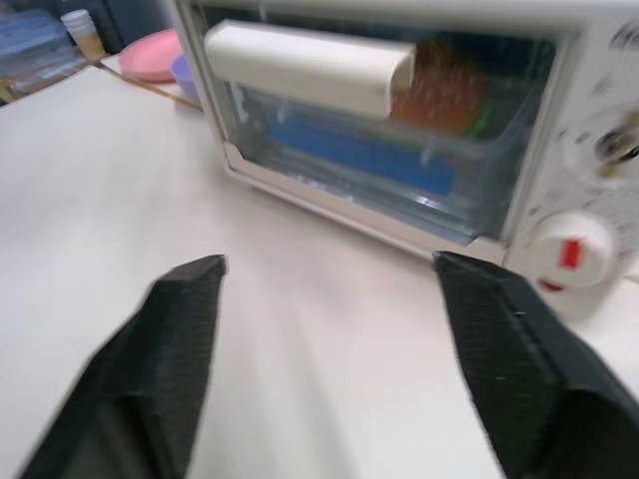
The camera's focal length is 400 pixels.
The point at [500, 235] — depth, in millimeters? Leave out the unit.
230

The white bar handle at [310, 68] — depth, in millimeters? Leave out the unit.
196

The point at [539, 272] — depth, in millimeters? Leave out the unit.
207

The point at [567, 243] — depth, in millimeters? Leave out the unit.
184

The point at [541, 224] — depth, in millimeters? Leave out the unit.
199

